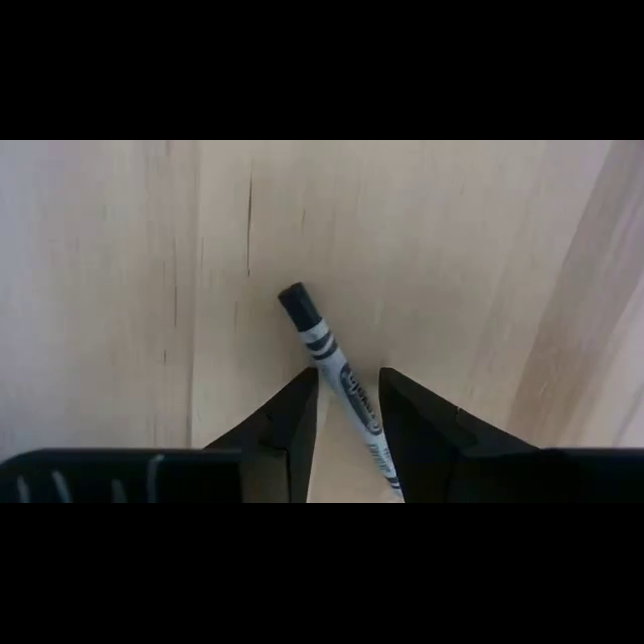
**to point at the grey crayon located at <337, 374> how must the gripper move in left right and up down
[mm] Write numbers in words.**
Left by six millimetres, then up by seven millimetres

